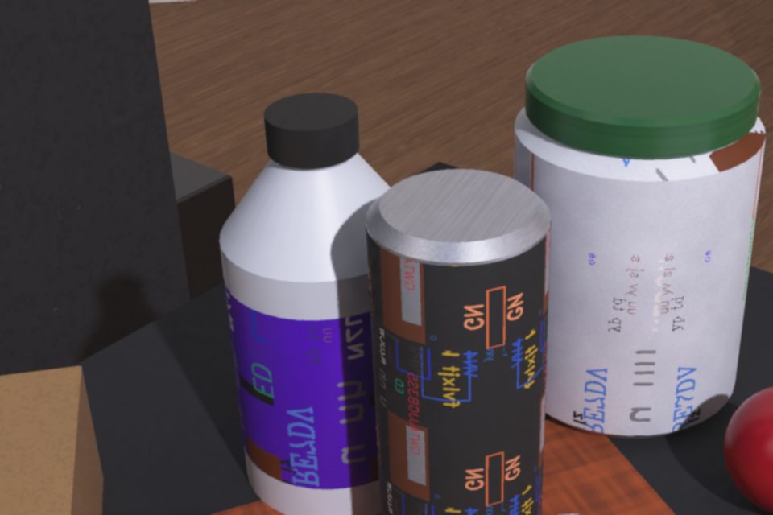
Any idea how far the bottle near (306, 312) is from the jar near (642, 226)? Round it.
=> 12 cm
checking depth order, the surface at (65, 254) or the bottle near (306, 312) nearer the camera?
=> The bottle near (306, 312)
Quick one: depth of the jar near (642, 226)? Round it.
=> 42 cm
